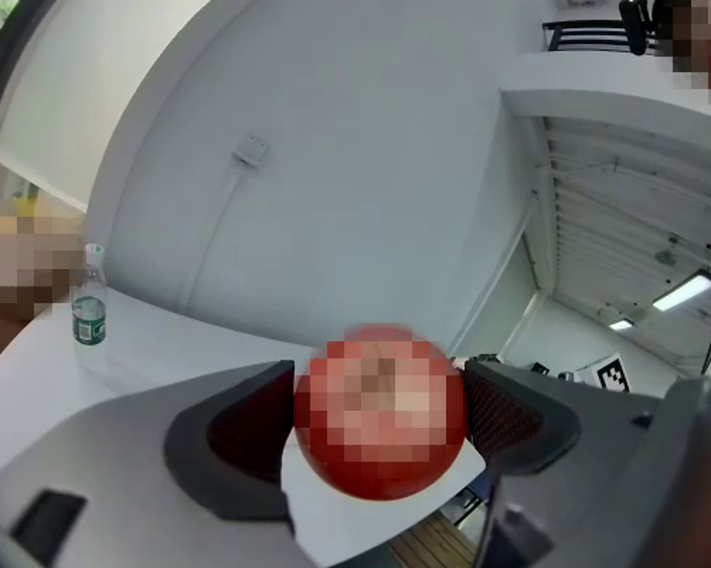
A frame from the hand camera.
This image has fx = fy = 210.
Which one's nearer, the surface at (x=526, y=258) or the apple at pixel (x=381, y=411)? the apple at pixel (x=381, y=411)
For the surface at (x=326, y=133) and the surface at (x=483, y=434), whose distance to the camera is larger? the surface at (x=326, y=133)
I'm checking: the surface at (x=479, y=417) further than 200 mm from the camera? no
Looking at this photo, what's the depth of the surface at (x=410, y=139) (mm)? 701 mm
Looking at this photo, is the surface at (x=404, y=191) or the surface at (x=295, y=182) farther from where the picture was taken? the surface at (x=404, y=191)
